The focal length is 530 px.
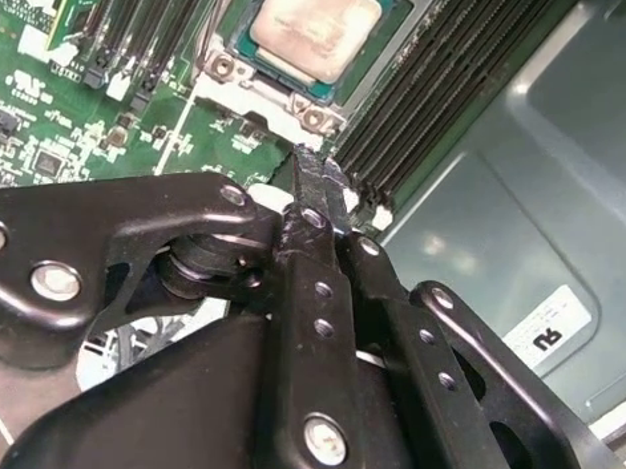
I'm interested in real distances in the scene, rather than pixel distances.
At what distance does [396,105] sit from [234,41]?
0.258ft

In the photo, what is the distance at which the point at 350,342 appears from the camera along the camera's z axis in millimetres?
84

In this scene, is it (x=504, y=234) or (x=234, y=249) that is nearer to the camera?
(x=234, y=249)

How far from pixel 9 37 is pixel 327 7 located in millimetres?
132

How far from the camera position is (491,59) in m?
0.233

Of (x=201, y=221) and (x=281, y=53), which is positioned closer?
(x=201, y=221)

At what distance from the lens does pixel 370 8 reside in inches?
8.22

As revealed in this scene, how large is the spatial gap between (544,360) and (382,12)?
0.142m

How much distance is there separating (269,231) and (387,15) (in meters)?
0.139

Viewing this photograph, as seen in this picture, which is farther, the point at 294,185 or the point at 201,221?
the point at 294,185

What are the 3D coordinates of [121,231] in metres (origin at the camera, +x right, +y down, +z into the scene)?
(-0.031, 0.000, 0.084)

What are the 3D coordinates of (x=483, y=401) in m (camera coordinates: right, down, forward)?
(0.033, 0.033, 0.108)

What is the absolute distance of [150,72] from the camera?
216 millimetres

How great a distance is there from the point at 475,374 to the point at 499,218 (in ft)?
0.387

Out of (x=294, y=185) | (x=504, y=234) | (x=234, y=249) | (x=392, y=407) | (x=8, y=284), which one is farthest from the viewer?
(x=504, y=234)

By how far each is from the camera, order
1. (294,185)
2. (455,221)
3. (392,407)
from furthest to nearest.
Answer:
(455,221)
(294,185)
(392,407)

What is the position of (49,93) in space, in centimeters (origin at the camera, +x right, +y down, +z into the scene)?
(-11.6, -6.2, 22.2)

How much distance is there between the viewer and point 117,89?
20.6cm

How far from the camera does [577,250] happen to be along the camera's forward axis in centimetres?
17.8

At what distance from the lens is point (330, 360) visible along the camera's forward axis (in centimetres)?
7.7

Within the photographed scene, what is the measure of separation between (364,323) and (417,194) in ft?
0.565

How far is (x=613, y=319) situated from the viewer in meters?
0.158

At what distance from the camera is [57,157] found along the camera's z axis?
0.240m
